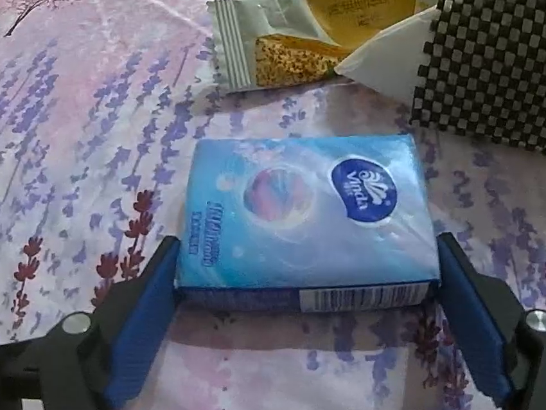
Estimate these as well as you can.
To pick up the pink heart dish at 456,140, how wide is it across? Not in frame.
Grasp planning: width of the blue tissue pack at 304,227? 7.8 cm.
